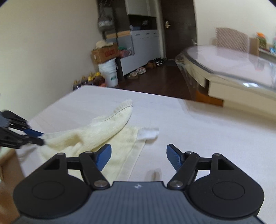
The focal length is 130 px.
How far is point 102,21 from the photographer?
1713 mm

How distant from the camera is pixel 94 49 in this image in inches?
72.63

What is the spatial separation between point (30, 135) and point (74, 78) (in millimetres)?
1825

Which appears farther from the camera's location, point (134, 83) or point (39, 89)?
point (134, 83)

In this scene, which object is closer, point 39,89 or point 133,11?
point 39,89

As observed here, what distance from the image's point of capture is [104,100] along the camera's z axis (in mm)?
386

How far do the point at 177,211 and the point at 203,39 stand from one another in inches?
72.54

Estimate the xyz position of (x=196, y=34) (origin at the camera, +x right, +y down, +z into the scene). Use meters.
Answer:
(1.375, -1.969, 2.355)

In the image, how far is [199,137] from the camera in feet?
0.714

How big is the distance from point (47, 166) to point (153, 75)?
2.511m

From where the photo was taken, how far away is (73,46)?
5.135ft

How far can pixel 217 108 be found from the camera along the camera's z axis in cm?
27.9

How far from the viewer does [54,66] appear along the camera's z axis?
4.645ft

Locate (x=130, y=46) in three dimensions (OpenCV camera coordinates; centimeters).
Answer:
(-14.3, -134.4, 218.2)

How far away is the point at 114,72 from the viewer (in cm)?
206.9

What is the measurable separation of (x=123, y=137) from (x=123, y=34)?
248.6 cm

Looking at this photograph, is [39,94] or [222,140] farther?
[39,94]
